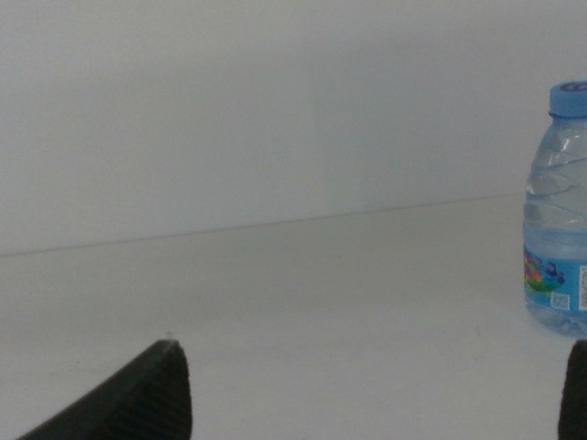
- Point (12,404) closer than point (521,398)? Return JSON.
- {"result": false}
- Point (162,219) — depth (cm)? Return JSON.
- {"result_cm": 68.7}
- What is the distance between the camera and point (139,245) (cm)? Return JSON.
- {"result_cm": 66.4}
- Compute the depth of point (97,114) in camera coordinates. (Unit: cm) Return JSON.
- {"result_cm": 64.3}
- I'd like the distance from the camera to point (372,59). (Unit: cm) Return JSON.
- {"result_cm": 58.7}
